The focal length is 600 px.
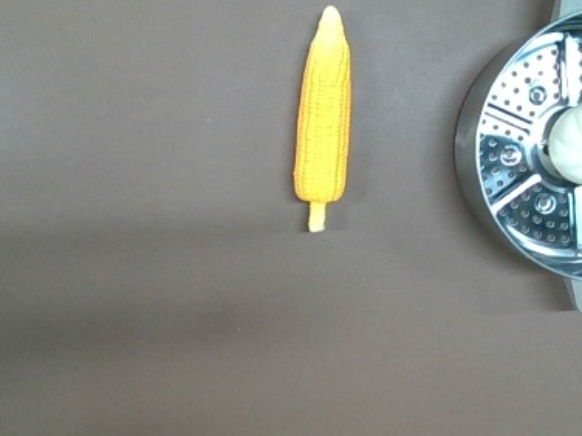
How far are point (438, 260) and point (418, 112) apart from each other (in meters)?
0.149

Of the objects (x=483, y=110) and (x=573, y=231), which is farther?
(x=573, y=231)

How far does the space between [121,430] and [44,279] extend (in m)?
0.181

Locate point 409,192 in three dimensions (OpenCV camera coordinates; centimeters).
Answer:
(11.7, -2.5, 59.4)

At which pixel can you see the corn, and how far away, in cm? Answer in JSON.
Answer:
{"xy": [324, 122], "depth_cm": 55.0}

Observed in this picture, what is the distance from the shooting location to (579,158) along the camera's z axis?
0.549 m

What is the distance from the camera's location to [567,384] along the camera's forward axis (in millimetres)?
611

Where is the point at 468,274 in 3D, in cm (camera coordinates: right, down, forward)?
(17.9, 5.7, 60.1)

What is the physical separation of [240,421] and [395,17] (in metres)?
0.438

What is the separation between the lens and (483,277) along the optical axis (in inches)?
23.66

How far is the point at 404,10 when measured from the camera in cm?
57.3

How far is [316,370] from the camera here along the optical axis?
619mm

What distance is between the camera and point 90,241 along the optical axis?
611 mm

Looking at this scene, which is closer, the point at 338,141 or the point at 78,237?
the point at 338,141

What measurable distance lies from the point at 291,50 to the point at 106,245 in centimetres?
26.9

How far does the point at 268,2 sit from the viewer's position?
0.577 metres

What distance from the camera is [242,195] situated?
0.600 metres
